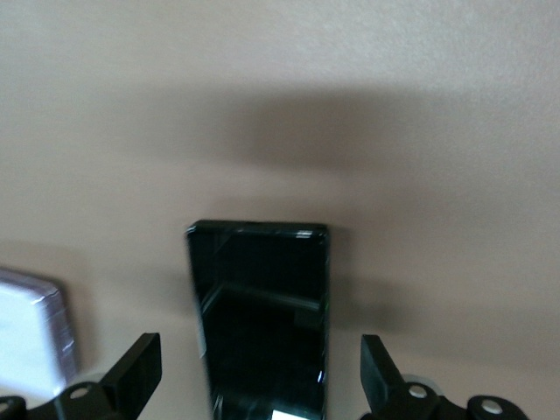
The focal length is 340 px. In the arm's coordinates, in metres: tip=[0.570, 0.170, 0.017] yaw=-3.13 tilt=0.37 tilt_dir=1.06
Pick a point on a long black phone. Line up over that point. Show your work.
Long black phone: at (261, 314)
Where the gripper would land: (266, 327)
Offset right in the image ≈ -0.002 m
Offset up in the image ≈ 0.007 m
Image right, in the arm's axes = (cos(yaw), sin(yaw)) = (cos(-3.13), sin(-3.13)) = (-1.000, -0.012)
Image up, in the arm's axes = (-sin(yaw), cos(yaw)) = (0.012, -1.000)
Move = offset right × image right + offset up × image up = -0.002 × (-1.000, -0.012) + 0.007 × (0.012, -1.000) = (0.002, -0.007) m
Goal = tip + move = (0.570, 0.170) + (0.002, -0.007) = (0.572, 0.163) m
Distance to move = √(0.002² + (-0.007)²) = 0.007 m
Lined up before moving (within 0.02 m)? 0.007 < 0.02, so yes
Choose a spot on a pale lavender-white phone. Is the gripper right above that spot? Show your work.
Pale lavender-white phone: at (33, 328)
Where the gripper would land: (266, 327)
Offset right in the image ≈ -0.149 m
Offset up in the image ≈ -0.024 m
Image right, in the arm's axes = (cos(yaw), sin(yaw)) = (cos(-3.13), sin(-3.13)) = (-1.000, -0.012)
Image up, in the arm's axes = (-sin(yaw), cos(yaw)) = (0.012, -1.000)
Move = offset right × image right + offset up × image up = -0.149 × (-1.000, -0.012) + (-0.024) × (0.012, -1.000) = (0.149, 0.026) m
Goal = tip + move = (0.570, 0.170) + (0.149, 0.026) = (0.719, 0.196) m
Distance to move = √(0.149² + 0.026²) = 0.151 m
Lined up (within 0.02 m)? 0.151 ≥ 0.02, so no
